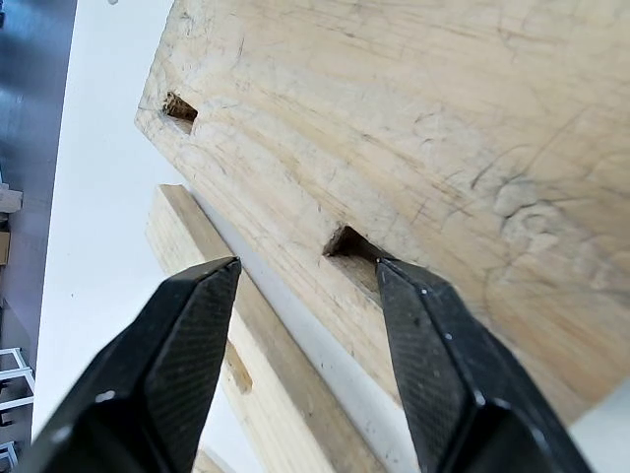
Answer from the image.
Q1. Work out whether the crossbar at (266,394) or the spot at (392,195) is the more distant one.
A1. the crossbar at (266,394)

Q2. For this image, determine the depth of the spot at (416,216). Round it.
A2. 9 cm

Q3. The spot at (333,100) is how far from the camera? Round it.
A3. 10 cm

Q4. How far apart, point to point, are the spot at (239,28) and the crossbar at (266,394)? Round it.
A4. 16 cm

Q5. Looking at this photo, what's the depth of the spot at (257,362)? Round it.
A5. 13 cm

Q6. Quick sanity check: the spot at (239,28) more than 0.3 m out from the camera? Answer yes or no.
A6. no

